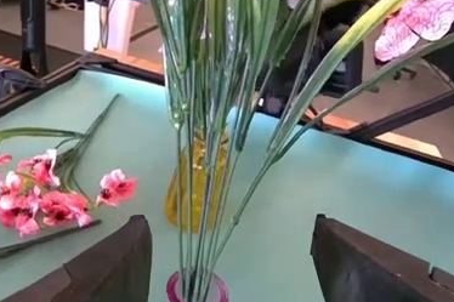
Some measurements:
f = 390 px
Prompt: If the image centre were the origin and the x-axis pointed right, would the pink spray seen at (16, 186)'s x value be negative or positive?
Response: Negative

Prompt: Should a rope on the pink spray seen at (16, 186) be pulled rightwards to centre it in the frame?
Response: Yes

